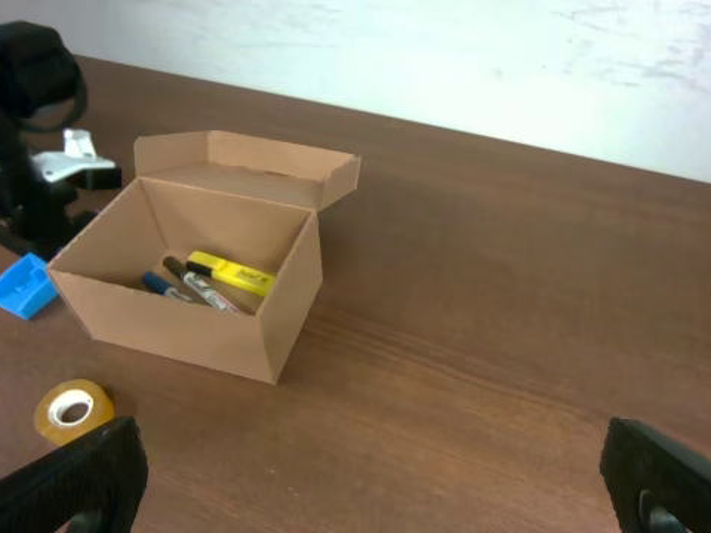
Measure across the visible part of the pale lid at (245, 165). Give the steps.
Real size ~ 23.1 cm
Edges: (136, 145), (356, 186)
Size in the image = sqrt((356 - 136)**2 + (186 - 145)**2) = 224 px
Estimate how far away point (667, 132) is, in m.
0.637
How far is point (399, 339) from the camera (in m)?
0.475
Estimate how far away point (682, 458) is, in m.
0.074
